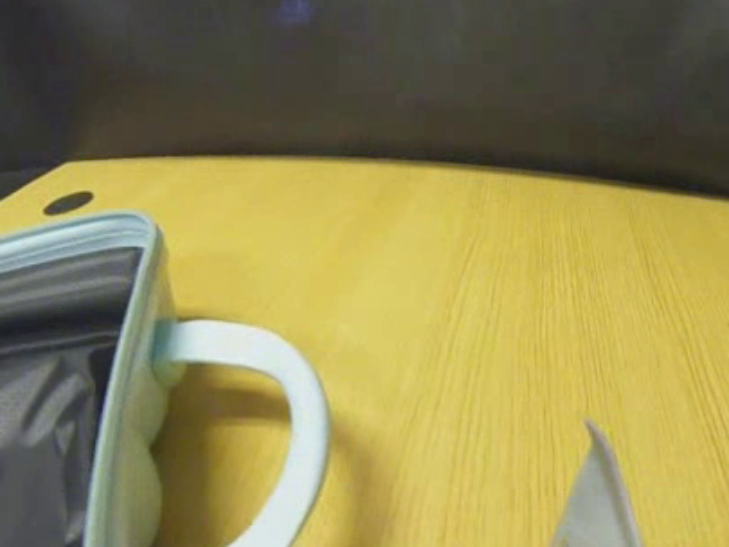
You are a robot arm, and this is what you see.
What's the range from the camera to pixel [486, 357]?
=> ~0.28 meters
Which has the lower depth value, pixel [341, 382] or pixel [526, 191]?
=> Pixel [341, 382]
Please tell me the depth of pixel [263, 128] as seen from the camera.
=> ~0.59 meters
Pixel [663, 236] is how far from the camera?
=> ~0.41 meters
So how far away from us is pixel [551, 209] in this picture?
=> ~0.46 meters
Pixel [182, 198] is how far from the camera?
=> ~0.52 meters
